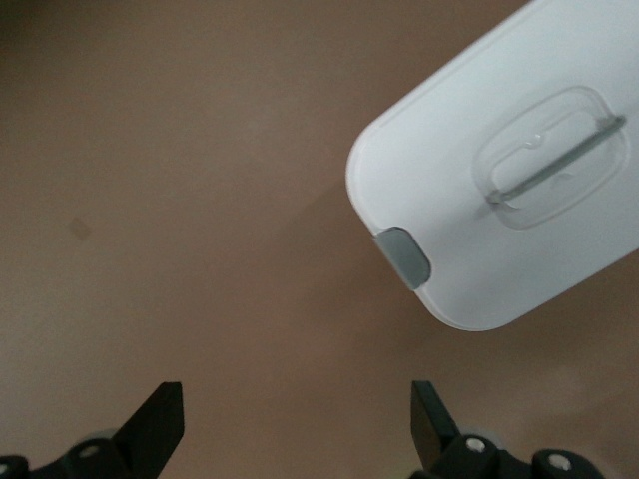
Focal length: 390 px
The additional distance from the camera to point x=311, y=363, beyond point x=127, y=69, is 9.3 centimetres.
Measured point to point, point x=243, y=311 and the lid at x=469, y=210 are 34.2 centimetres apart.
The depth of point x=258, y=417 exceeds that of point x=599, y=225 by 23.8 centimetres.
Looking at the lid at x=469, y=210 and point x=211, y=314, the camera sits closer to the lid at x=469, y=210.
The image puts point x=243, y=311 at a depth of 55.2 centimetres.
Measured point to point, point x=258, y=417 and point x=599, y=225 are 51.8 centimetres apart.
